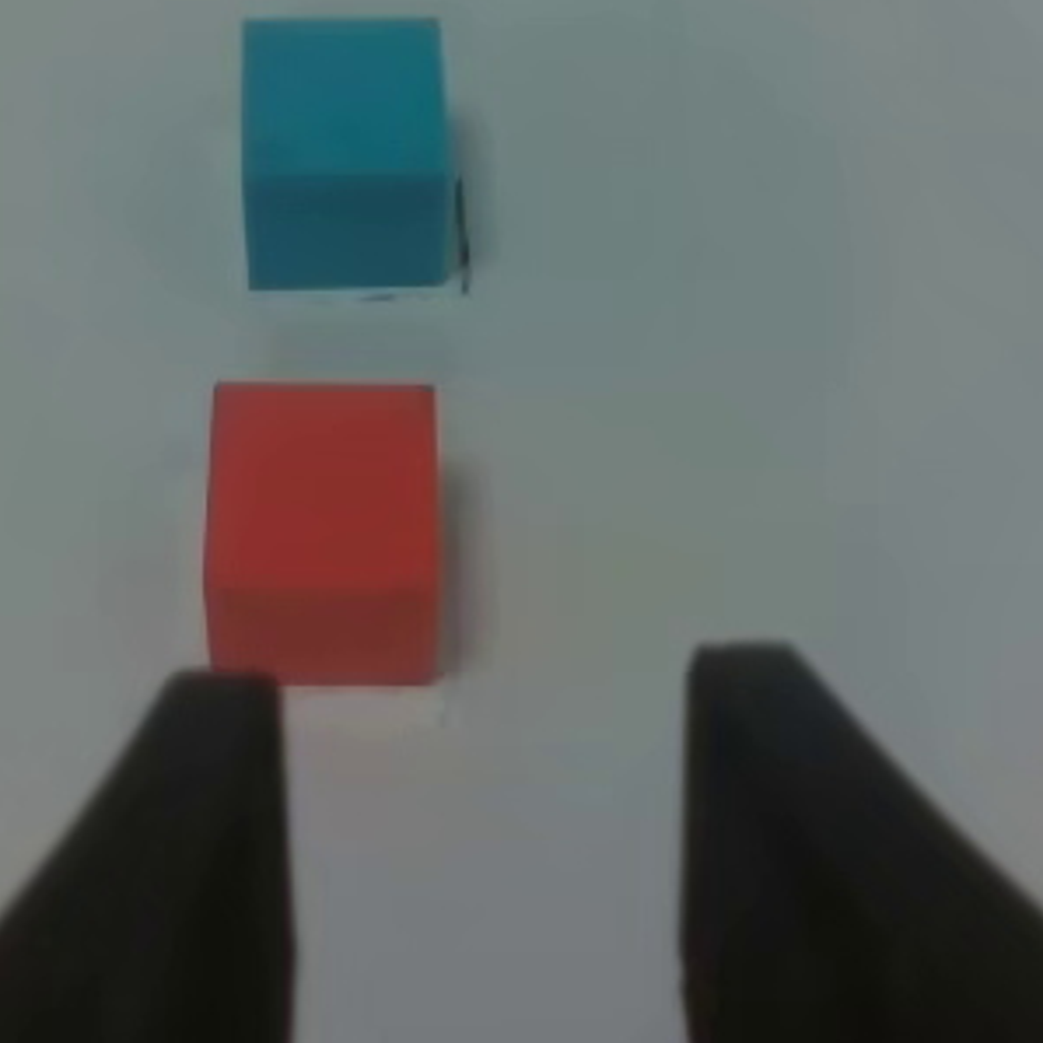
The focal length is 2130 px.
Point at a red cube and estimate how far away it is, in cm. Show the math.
Pixel: (323, 526)
Opposite edges: (323, 386), (323, 684)
Size in pixels = 684 - 386 = 298 px
True size: about 5.3 cm
Distance = focal length * true size / size in pixels = 2130 * 5.3 / 298 = 37.9 cm
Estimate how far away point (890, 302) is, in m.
0.442
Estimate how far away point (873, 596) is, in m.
0.399
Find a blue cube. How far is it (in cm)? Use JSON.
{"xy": [344, 152], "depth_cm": 41.4}
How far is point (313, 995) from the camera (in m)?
0.348
